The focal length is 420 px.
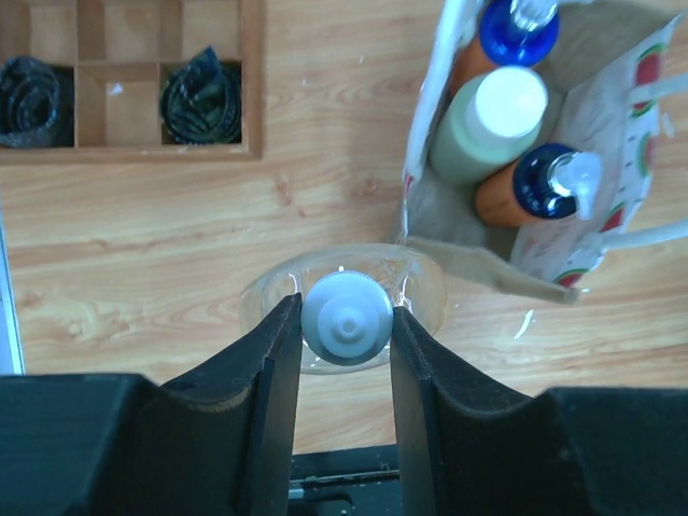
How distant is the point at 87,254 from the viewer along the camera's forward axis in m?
0.468

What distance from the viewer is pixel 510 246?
1.421 feet

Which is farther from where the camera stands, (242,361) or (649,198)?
(649,198)

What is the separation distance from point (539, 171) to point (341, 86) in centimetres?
23.9

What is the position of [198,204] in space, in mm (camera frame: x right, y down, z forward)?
(-157, -58, 458)

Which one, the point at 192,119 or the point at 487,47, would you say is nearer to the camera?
the point at 487,47

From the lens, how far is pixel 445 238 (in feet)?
1.438

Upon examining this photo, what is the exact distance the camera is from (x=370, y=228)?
1.460 ft

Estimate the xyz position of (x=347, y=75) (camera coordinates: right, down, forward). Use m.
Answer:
(0.004, -0.192, 0.443)

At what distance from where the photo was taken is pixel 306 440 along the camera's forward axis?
1.491 feet

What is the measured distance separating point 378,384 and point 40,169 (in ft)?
1.452

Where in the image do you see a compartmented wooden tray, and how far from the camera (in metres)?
[252, 80], 0.415 metres

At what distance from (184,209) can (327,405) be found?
263 mm

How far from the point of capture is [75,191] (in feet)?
1.532

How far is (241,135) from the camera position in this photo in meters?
0.406

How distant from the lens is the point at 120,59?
457mm

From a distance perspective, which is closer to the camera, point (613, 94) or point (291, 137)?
point (613, 94)

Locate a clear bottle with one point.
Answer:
(420, 295)

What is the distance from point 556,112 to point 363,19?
22.1cm
